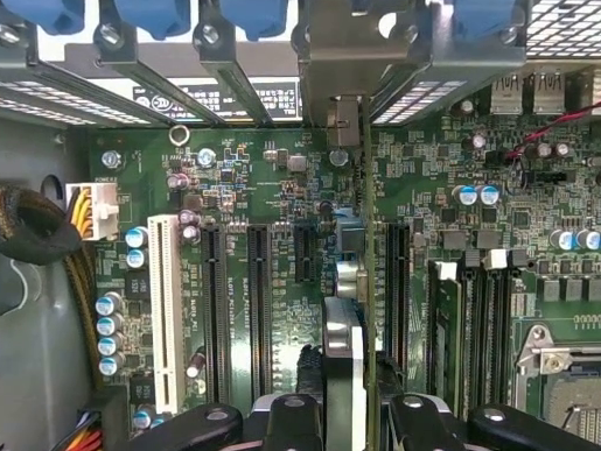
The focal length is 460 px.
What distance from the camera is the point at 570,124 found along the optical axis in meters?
0.20

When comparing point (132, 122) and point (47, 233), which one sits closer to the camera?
point (47, 233)

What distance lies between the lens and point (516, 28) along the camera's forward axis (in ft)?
0.30

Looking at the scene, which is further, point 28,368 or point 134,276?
point 134,276

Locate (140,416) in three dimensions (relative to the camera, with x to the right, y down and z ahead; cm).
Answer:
(-7.2, 8.6, 21.0)

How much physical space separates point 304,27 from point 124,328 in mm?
166

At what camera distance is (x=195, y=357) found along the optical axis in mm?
210

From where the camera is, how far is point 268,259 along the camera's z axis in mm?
208

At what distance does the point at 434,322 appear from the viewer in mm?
208

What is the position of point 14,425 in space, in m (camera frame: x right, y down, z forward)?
(-0.102, 0.071, 0.167)

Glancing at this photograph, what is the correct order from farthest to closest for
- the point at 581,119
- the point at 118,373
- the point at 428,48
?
the point at 118,373, the point at 581,119, the point at 428,48

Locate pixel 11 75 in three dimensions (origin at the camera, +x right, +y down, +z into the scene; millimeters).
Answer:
(-63, -33, 102)

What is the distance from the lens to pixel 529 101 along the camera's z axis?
0.613ft

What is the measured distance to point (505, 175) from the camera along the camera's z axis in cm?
20.3

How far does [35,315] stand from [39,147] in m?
0.07

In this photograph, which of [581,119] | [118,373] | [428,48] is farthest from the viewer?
[118,373]

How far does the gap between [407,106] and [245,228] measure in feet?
0.31

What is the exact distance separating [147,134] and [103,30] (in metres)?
0.12

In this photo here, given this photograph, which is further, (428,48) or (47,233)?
(47,233)

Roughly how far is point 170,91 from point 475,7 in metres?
0.08

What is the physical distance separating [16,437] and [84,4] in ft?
0.51

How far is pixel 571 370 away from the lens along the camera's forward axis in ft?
0.69

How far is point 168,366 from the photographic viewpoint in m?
0.20
